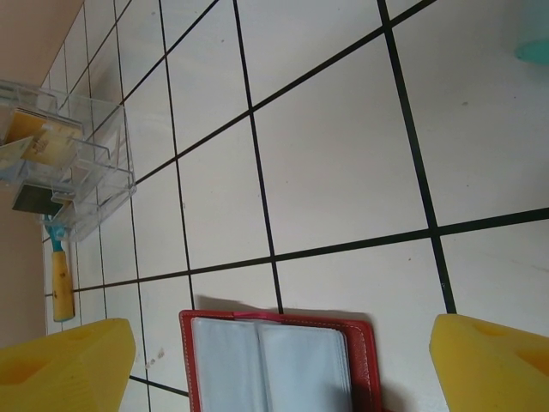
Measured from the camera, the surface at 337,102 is 18 cm away.
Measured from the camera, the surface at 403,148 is 16 cm away.
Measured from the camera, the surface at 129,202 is 37 cm away.
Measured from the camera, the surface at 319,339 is 18 cm away.
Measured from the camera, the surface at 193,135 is 28 cm away.
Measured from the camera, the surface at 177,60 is 30 cm away.
